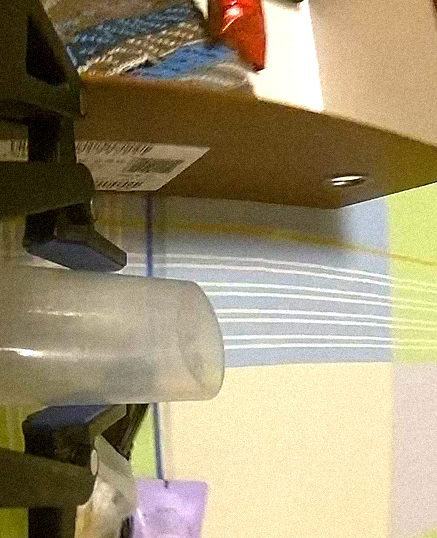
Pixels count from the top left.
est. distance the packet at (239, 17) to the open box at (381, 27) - 8.8 cm
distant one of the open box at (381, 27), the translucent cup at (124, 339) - The open box
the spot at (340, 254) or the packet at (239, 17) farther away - The spot at (340, 254)
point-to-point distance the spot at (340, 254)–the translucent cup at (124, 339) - 20.4 cm
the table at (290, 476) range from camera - 26.4 cm
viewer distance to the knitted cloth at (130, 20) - 22.3 cm
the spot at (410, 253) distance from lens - 33.4 cm
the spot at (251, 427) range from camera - 25.6 cm
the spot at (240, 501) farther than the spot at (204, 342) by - 10.7 cm
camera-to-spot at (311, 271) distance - 28.7 cm
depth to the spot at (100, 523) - 17.0 cm
